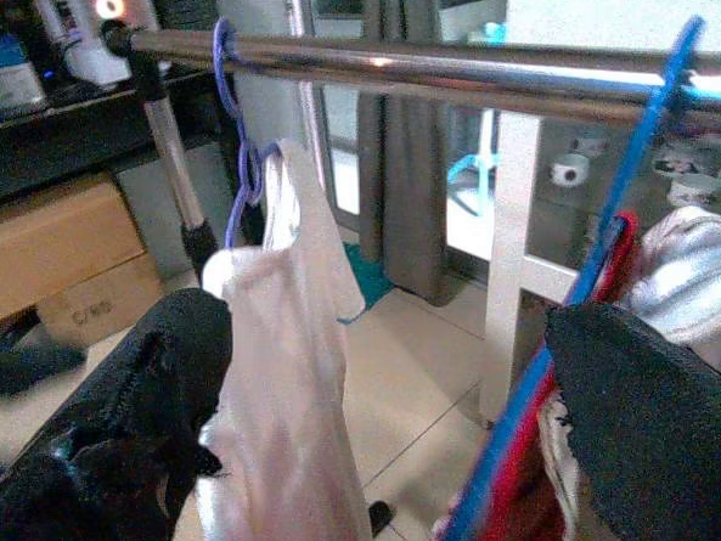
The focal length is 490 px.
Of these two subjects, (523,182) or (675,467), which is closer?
(675,467)

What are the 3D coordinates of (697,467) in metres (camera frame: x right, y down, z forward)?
(0.045, 0.026, 0.066)

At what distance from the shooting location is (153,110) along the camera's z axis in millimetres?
449

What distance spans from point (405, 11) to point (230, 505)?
0.969 m

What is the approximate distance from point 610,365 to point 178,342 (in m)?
0.072

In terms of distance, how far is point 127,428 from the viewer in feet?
0.208

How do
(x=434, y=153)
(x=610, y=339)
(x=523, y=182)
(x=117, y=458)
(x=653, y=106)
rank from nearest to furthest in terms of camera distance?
(x=117, y=458) < (x=610, y=339) < (x=653, y=106) < (x=523, y=182) < (x=434, y=153)

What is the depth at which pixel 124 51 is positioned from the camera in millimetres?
412

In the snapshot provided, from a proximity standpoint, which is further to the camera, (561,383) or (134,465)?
(561,383)

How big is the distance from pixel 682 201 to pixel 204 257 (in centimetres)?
64.0

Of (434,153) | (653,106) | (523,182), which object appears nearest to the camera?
(653,106)

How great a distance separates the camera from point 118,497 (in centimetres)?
6.0

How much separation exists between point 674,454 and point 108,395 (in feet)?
0.256

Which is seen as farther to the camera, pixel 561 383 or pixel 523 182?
pixel 523 182

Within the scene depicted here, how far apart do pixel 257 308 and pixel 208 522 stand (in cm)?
12.6

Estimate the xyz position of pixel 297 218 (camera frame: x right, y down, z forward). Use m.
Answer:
(-0.049, -0.041, 0.384)

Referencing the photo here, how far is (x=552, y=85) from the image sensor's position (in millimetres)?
174

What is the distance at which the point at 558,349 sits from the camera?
0.101 metres

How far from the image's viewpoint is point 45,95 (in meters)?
1.269

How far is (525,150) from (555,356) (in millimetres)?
648

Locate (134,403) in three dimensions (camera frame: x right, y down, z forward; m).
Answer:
(-0.030, 0.018, 0.065)

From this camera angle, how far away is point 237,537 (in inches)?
11.04

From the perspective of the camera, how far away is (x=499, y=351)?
3.014 feet
